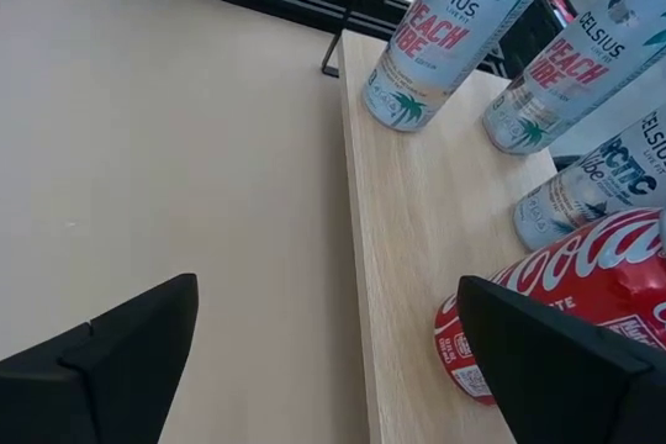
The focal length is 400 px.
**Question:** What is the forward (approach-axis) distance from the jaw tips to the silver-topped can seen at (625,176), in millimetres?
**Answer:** 122 millimetres

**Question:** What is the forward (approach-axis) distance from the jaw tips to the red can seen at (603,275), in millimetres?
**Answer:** 27 millimetres

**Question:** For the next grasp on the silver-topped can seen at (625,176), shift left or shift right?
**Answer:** Right

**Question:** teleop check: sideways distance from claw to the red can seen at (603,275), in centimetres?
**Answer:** Right 9.7 centimetres

